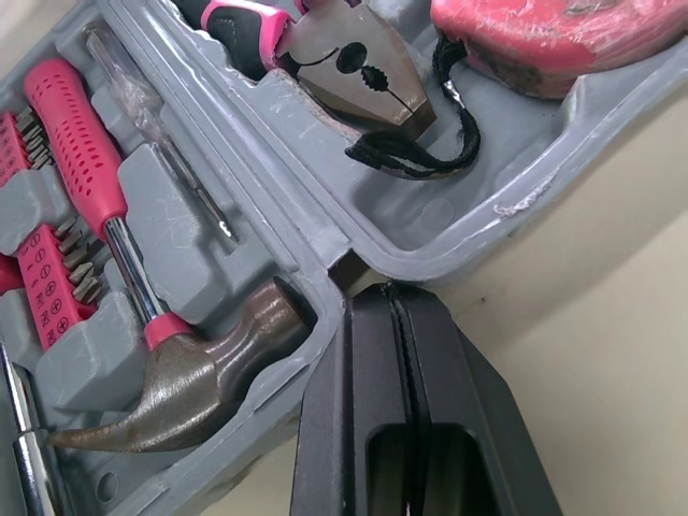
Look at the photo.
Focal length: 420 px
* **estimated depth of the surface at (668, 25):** 8 centimetres.
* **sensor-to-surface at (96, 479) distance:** 12 centimetres.
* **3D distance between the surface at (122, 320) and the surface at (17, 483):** 6 centimetres.
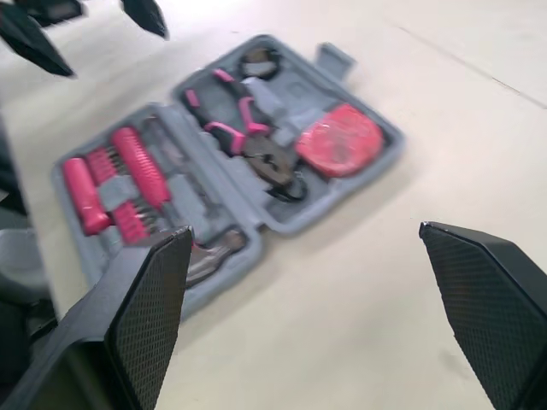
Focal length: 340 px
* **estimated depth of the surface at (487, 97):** 26 centimetres.
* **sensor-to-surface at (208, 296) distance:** 22 centimetres.
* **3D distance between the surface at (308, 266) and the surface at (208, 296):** 7 centimetres.
